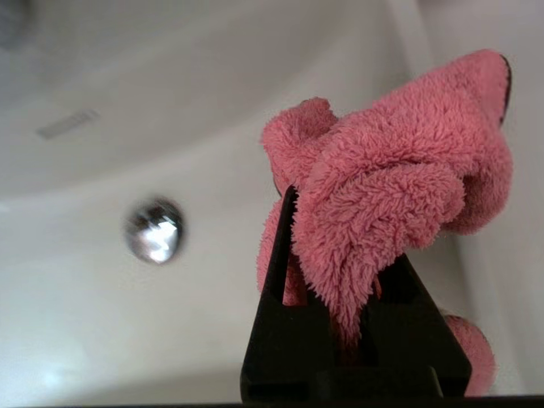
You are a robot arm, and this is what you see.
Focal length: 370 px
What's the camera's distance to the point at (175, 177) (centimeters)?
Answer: 41.8 centimeters
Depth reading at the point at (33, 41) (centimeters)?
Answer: 32.4 centimeters
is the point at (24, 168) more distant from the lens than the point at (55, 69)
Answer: Yes
